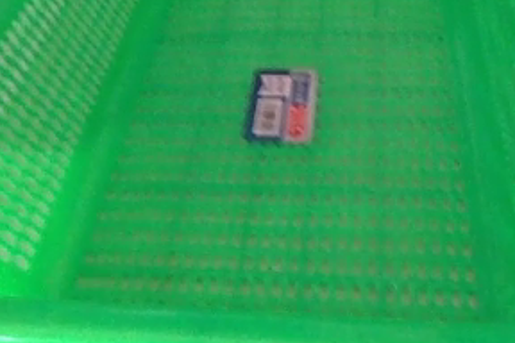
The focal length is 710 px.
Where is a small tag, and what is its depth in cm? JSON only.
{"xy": [283, 95], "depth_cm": 37.8}
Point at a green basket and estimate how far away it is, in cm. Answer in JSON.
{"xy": [72, 204], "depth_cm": 32.9}
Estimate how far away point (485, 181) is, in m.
0.319
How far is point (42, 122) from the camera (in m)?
0.326
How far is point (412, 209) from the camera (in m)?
0.315
